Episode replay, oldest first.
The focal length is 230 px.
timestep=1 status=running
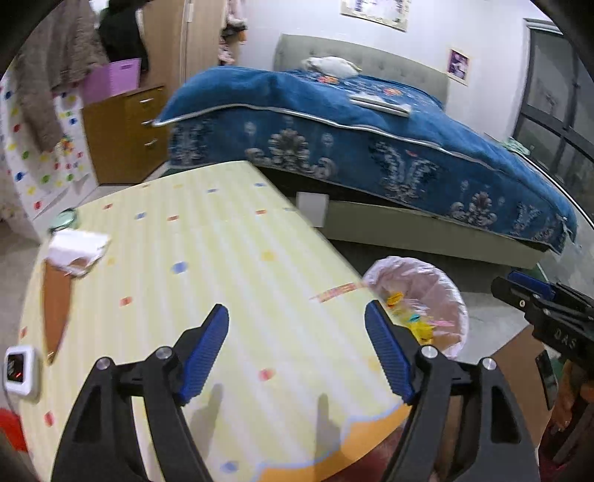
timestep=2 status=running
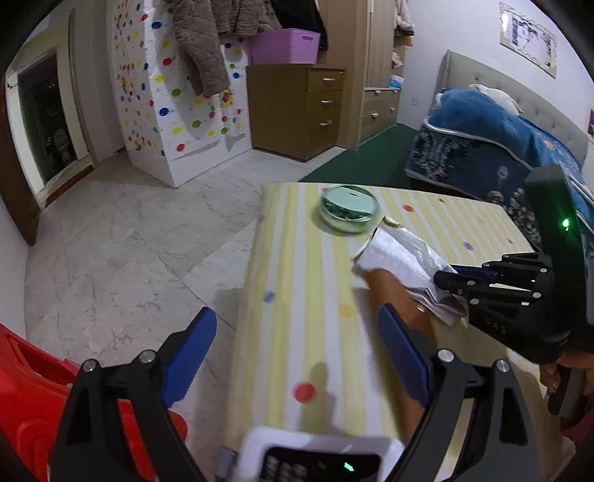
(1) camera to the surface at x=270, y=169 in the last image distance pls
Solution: Estimated at 1243 mm.
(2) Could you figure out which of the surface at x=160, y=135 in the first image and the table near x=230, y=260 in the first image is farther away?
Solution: The surface at x=160, y=135 in the first image is deeper.
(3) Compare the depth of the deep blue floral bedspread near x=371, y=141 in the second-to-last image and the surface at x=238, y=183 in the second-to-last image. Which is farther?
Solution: Farther: the deep blue floral bedspread near x=371, y=141 in the second-to-last image
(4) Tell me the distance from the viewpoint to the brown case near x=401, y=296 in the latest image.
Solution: Maybe 164 mm.
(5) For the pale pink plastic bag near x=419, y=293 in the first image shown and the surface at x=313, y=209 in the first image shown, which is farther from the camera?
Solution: The surface at x=313, y=209 in the first image shown is the farther one.
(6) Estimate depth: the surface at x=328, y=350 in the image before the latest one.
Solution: The camera is 178 mm from the surface at x=328, y=350 in the image before the latest one.
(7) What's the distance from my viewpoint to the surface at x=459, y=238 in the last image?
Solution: The surface at x=459, y=238 in the last image sits about 245 mm away.
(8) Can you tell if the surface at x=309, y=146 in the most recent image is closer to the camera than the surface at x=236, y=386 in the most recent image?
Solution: No.
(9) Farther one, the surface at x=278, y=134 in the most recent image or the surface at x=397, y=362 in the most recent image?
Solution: The surface at x=278, y=134 in the most recent image is further.
